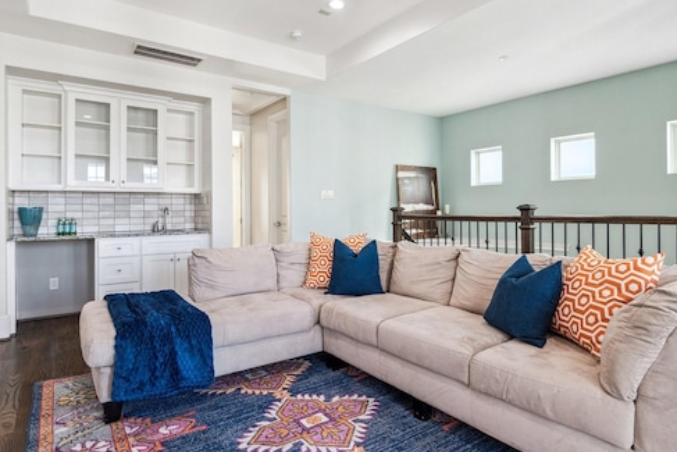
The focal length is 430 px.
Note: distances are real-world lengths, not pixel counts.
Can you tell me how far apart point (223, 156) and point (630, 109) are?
4.74 meters

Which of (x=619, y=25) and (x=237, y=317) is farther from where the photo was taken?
(x=619, y=25)

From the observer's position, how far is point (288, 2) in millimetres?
3714

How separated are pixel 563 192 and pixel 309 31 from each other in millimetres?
3745

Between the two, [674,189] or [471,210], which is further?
[471,210]

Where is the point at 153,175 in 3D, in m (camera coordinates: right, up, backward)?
(-2.10, 0.58, -5.11)

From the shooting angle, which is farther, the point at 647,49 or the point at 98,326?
the point at 647,49

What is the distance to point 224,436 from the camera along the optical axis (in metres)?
2.20

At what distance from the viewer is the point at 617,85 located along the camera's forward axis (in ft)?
15.8

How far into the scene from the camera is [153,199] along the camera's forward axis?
5.33m

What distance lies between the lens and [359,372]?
2.96 metres

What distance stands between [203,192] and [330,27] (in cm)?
242

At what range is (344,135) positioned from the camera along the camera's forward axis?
5.95 m

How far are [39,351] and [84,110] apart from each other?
2.44 metres

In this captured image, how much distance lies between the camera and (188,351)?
8.23ft

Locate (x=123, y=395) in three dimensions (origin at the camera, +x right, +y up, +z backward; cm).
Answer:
(-109, -86, -234)

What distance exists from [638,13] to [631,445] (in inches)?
131

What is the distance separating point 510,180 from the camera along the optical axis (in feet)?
19.8

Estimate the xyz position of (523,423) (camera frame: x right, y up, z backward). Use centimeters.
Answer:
(76, -81, -175)

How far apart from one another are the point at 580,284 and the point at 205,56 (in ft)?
12.9

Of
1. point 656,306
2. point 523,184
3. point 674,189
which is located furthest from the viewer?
point 523,184

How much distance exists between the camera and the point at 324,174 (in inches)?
226

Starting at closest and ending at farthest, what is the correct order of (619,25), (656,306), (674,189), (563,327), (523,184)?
(656,306), (563,327), (619,25), (674,189), (523,184)
